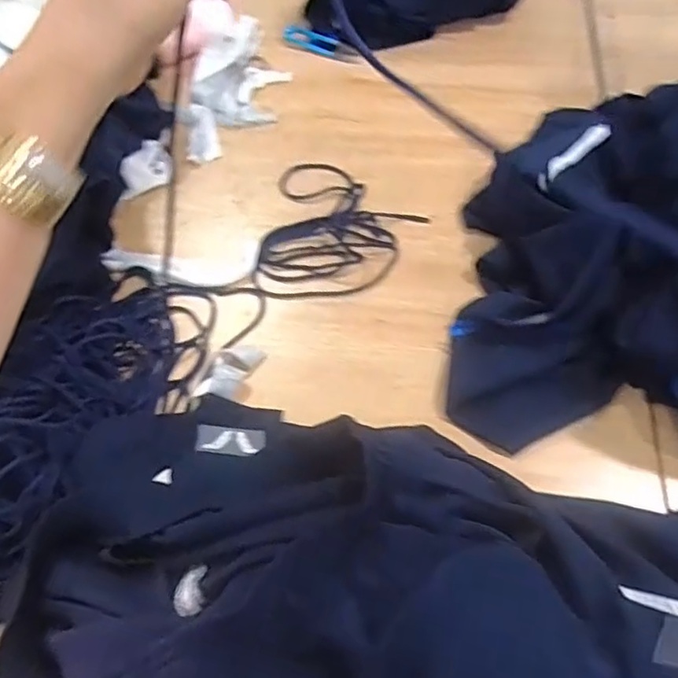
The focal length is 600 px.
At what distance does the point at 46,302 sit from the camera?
0.576 m

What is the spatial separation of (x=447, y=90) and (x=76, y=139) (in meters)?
0.683

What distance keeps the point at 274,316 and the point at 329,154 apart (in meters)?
0.251

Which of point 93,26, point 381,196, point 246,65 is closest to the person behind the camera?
point 93,26

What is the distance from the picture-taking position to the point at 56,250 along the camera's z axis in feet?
1.874

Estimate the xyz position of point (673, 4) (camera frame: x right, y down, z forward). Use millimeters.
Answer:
(475, -475, 852)

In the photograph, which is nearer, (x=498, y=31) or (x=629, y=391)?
(x=629, y=391)

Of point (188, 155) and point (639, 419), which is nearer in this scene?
point (639, 419)

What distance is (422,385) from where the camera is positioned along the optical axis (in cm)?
58.1

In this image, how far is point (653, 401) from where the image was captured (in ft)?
1.874

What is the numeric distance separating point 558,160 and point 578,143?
0.045m

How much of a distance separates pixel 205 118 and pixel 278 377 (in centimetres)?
38.7

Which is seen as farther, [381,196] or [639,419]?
[381,196]

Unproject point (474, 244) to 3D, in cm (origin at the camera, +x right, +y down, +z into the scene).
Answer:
(15.1, -10.6, 66.9)

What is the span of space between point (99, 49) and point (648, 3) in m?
0.911

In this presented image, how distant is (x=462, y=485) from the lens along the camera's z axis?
44.9cm

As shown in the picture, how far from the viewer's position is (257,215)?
2.308 feet

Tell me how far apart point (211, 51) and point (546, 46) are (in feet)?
1.564

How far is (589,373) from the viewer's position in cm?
56.2

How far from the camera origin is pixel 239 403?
580 mm

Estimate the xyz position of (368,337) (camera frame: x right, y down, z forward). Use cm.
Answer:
(3.0, -0.1, 61.9)

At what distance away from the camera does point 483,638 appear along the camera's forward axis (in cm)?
37.0

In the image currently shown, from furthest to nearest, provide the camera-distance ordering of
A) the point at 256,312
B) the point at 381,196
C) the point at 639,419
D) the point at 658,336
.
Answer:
the point at 381,196, the point at 256,312, the point at 639,419, the point at 658,336
